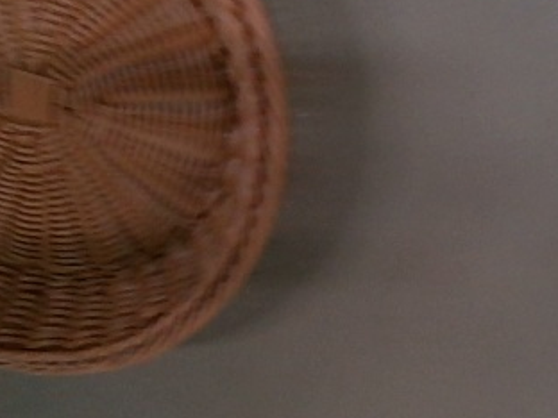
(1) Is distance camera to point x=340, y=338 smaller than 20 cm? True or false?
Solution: False.
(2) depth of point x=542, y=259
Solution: 36.6 cm.
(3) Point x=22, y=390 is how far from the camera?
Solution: 48.0 cm.
